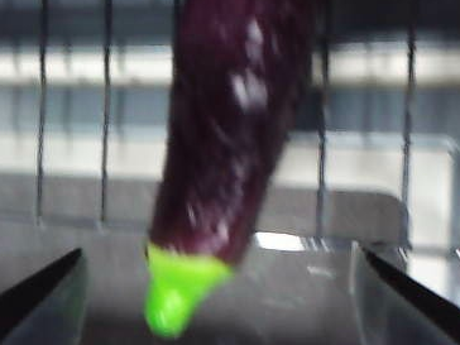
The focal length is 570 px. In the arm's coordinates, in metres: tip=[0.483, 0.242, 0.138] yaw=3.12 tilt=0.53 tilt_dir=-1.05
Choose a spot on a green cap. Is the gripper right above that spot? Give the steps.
Green cap: at (185, 276)
Where the gripper would land: (296, 236)
Error right in the image: about -0.021 m
Error up in the image: about -0.007 m
Image right, in the arm's axes = (cos(yaw), sin(yaw)) = (cos(3.12), sin(3.12)) = (-1.000, 0.022)
Image up, in the arm's axes = (-sin(yaw), cos(yaw)) = (-0.022, -1.000)
Move = error right * image right + error up * image up = -0.021 * (-1.000, 0.022) + (-0.007) * (-0.022, -1.000) = (0.021, 0.007) m
New position = tip + move = (0.483, 0.242) + (0.021, 0.007) = (0.504, 0.249) m
Length of the move = sqrt(0.021^2 + 0.007^2) = 0.022 m
Lined up (within 0.02 m)? 0.022 >= 0.02, so no
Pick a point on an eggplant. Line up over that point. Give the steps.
Eggplant: at (247, 22)
Where the gripper would land: (296, 236)
Error right in the image: about -0.001 m
Error up in the image: about 0.066 m
Image right, in the arm's axes = (cos(yaw), sin(yaw)) = (cos(3.12), sin(3.12)) = (-1.000, 0.022)
Image up, in the arm's axes = (-sin(yaw), cos(yaw)) = (-0.022, -1.000)
Move = error right * image right + error up * image up = -0.001 * (-1.000, 0.022) + 0.066 * (-0.022, -1.000) = (0.000, -0.066) m
New position = tip + move = (0.483, 0.242) + (0.000, -0.066) = (0.483, 0.176) m
Length of the move = sqrt(0.000^2 + (-0.066)^2) = 0.066 m
Lined up before moving (within 0.02 m)? 0.066 >= 0.02, so no
